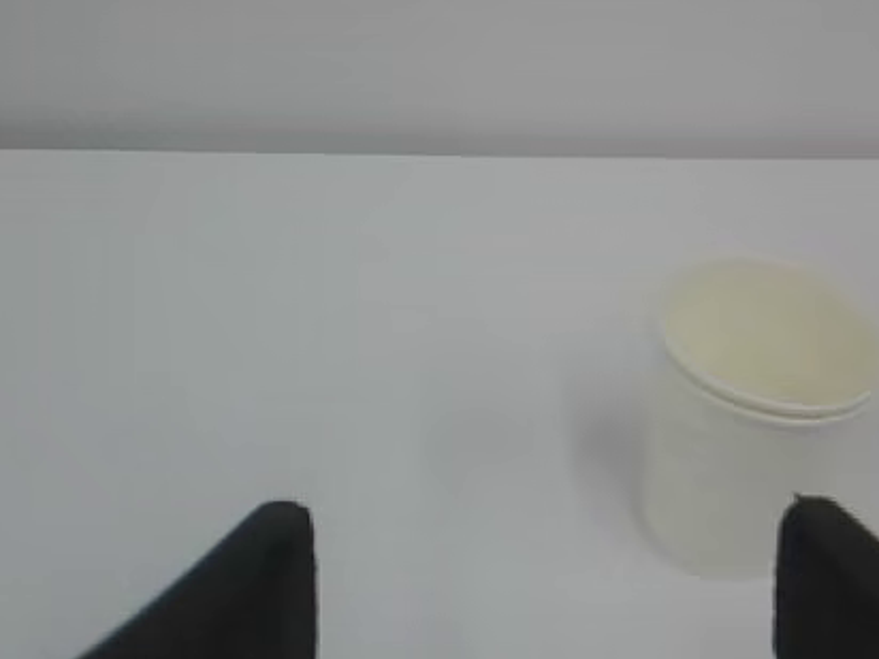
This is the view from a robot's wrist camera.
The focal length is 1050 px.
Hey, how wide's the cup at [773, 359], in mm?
roughly 51mm
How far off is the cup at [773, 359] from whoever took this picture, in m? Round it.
Maybe 0.32m.
